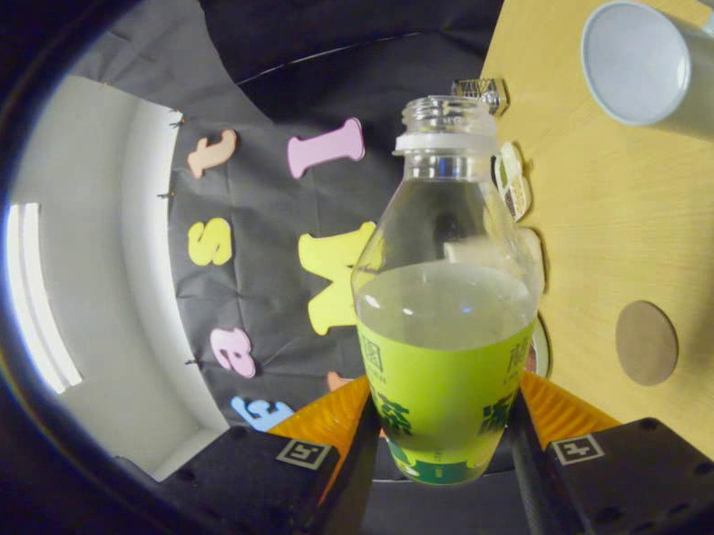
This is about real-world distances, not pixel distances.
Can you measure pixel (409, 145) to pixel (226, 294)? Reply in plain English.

Roughly 1.136 metres.

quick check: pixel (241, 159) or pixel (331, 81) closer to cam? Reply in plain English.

That would be pixel (331, 81).

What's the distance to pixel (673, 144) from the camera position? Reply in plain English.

0.107 metres, roughly.

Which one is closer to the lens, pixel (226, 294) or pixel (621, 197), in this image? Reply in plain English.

Pixel (621, 197) is closer to the camera.

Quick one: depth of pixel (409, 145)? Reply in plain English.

Roughly 0.085 metres.

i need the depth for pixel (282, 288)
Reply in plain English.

Depth: 0.978 metres.

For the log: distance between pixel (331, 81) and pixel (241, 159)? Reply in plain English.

About 0.457 metres, straight-line.

